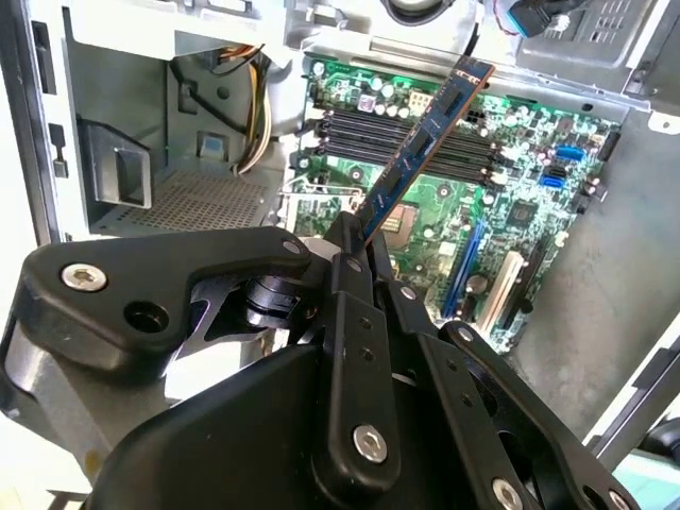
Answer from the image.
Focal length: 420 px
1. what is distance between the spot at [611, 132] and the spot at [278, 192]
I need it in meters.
The distance is about 0.264 m.
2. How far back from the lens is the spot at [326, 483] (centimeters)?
6.0 cm or so.
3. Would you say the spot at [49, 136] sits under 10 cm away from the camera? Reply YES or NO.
NO
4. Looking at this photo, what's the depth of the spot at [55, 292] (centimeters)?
6.5 cm, roughly.
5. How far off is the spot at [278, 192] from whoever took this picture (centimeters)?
Approximately 32.6 cm.
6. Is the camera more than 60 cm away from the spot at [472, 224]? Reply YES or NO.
NO
